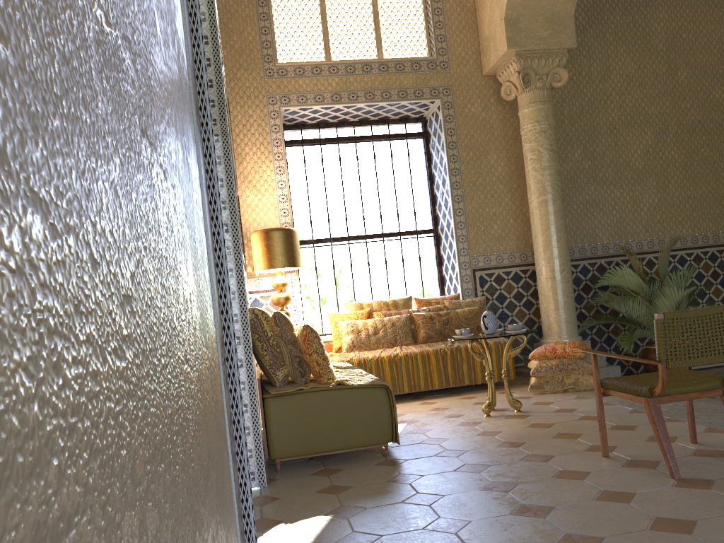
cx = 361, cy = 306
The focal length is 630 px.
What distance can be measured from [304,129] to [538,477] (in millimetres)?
8526

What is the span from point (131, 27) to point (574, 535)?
146 inches

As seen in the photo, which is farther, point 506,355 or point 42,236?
point 506,355

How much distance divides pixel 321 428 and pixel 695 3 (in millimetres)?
11313

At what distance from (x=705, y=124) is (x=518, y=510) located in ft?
34.6

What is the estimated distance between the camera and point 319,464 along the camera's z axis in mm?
6093

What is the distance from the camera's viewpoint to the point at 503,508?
4305 mm

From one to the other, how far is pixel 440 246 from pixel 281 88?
4044 millimetres

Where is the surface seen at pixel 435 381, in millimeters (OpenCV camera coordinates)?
(1111, 1138, 9501)

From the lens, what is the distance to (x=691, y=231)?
11.8 metres

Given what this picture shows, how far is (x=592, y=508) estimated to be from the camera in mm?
4105

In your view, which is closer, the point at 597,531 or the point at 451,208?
the point at 597,531

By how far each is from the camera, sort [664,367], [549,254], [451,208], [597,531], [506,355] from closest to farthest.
1. [597,531]
2. [664,367]
3. [506,355]
4. [549,254]
5. [451,208]

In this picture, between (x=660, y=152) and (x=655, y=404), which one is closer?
(x=655, y=404)

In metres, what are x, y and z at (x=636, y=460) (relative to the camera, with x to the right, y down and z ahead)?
(2.23, 1.25, 5.09)

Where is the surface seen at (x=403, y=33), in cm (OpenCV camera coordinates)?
(74, -489, 1122)

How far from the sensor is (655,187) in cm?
1166

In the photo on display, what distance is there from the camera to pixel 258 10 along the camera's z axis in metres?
10.5

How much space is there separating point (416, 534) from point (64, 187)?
3900 mm

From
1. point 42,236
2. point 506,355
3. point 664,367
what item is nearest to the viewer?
point 42,236

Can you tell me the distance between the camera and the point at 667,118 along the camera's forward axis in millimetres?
11736

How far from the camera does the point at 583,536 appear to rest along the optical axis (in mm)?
3682

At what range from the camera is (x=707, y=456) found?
4994 millimetres
